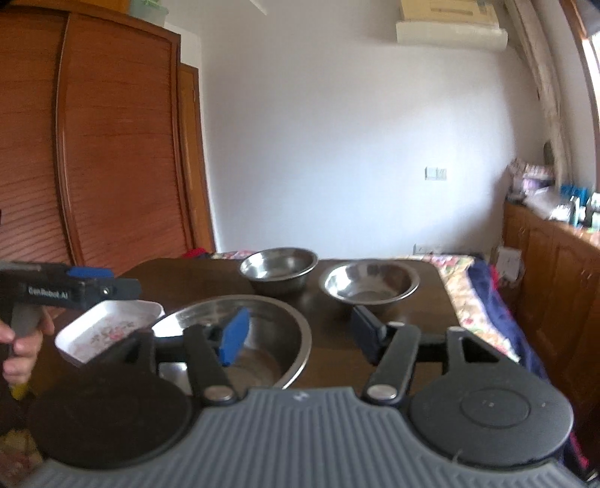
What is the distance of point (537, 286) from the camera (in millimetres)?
1131

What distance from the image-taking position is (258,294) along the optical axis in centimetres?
39.0

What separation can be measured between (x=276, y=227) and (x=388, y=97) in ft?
4.42

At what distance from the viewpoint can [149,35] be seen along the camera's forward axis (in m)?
0.88

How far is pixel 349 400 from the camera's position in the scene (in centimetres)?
5.1

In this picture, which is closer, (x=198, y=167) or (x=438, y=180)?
(x=438, y=180)

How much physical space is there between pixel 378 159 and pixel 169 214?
4.627 feet

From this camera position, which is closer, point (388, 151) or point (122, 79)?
point (122, 79)

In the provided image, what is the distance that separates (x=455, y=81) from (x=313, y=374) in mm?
2077

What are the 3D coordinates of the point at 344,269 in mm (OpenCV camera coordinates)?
(53, 32, 376)

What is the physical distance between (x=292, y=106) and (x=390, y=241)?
1.26m

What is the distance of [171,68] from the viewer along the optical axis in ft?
3.56

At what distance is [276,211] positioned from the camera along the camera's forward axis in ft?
7.26

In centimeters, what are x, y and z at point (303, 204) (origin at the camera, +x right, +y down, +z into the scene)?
(-1.4, -31.9, 212.5)

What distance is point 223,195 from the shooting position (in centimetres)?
231.9

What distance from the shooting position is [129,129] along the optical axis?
933 mm

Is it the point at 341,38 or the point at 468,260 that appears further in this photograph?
the point at 341,38

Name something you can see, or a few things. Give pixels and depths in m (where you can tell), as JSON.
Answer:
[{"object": "dish", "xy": [111, 330], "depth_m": 0.297}, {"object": "big bowl", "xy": [262, 338]}]
